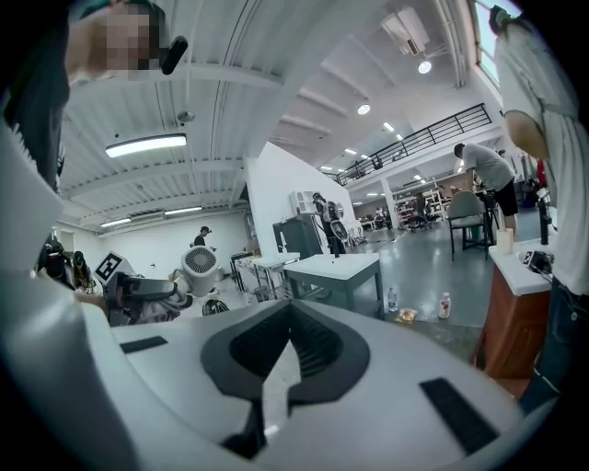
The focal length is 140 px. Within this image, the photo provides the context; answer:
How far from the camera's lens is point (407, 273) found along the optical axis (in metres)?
1.358

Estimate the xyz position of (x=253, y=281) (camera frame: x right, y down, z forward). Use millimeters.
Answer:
(-687, 860, 2259)

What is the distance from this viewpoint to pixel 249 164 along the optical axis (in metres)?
2.399

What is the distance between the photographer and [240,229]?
5151mm

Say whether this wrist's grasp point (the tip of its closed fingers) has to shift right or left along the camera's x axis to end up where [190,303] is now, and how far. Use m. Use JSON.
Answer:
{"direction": "left", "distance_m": 0.186}

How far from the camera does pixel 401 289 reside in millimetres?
1110

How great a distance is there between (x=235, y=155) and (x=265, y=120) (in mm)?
1249

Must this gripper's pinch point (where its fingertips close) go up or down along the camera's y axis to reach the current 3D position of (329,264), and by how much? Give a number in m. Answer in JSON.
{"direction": "down", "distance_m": 0.181}

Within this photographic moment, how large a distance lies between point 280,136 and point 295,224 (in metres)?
6.387

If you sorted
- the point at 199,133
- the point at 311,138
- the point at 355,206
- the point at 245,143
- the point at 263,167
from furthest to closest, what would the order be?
the point at 355,206, the point at 311,138, the point at 263,167, the point at 245,143, the point at 199,133

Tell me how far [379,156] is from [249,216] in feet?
20.943

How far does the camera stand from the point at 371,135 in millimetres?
6256

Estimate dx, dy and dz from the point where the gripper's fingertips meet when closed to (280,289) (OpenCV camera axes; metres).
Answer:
(-0.214, 0.892, 2.076)

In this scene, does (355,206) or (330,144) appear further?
(355,206)

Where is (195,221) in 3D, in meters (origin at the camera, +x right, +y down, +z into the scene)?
(-3.545, -0.379, 4.432)

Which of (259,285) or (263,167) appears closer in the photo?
(259,285)

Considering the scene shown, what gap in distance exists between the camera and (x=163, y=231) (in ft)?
12.489

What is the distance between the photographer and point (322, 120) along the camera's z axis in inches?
231.71

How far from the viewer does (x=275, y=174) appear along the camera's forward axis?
11.651 feet

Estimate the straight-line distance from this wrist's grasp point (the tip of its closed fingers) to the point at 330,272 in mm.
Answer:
724

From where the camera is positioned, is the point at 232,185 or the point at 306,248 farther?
the point at 232,185

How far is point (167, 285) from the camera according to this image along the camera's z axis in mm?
162

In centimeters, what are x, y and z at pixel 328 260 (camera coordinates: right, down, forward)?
(27.6, 23.4, 109.0)

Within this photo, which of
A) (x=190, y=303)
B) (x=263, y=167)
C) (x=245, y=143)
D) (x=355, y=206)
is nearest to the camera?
(x=190, y=303)

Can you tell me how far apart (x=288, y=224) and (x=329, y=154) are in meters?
7.143

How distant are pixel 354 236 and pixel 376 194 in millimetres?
4445

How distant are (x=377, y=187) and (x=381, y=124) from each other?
306.6 cm
